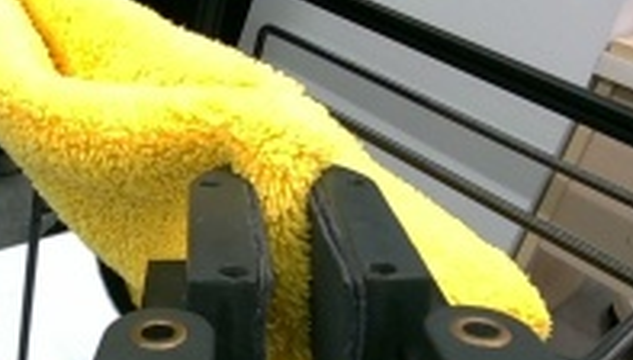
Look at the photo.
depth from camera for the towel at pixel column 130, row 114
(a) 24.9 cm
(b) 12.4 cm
b
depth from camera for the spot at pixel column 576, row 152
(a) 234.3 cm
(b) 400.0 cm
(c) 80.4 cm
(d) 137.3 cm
d
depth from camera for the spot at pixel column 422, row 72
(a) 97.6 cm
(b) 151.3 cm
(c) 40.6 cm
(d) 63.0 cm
b
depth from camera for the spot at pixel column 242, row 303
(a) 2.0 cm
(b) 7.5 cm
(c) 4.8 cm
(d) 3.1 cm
b
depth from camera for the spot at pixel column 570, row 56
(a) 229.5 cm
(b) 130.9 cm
b
